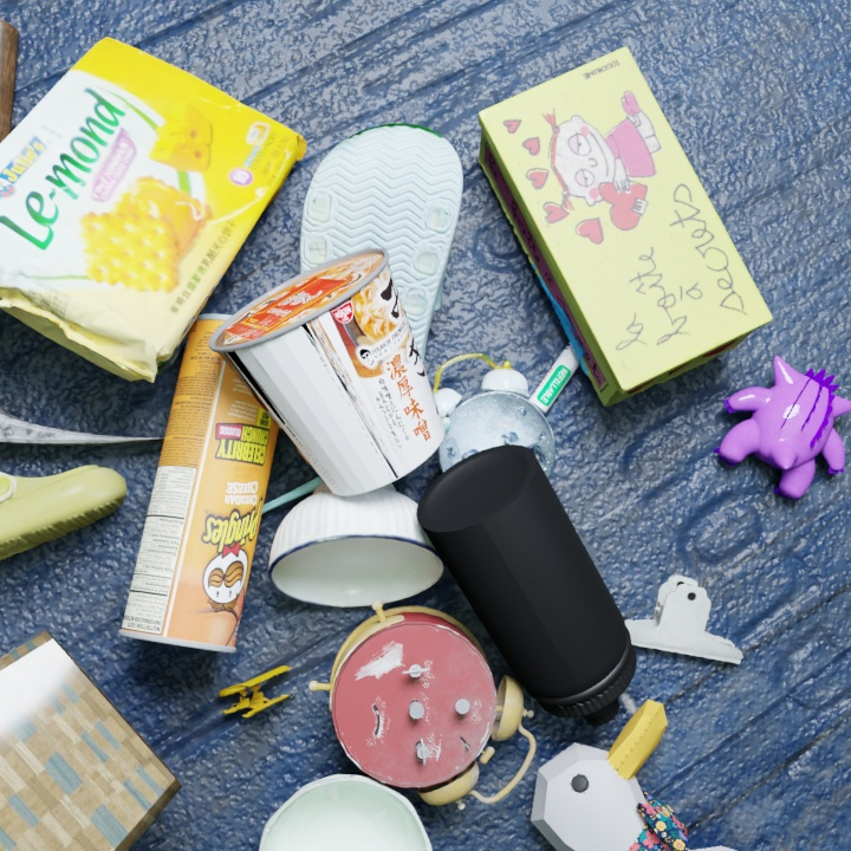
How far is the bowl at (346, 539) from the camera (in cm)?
74.4
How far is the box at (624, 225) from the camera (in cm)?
76.7
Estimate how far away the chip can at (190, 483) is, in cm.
72.9
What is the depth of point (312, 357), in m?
0.63
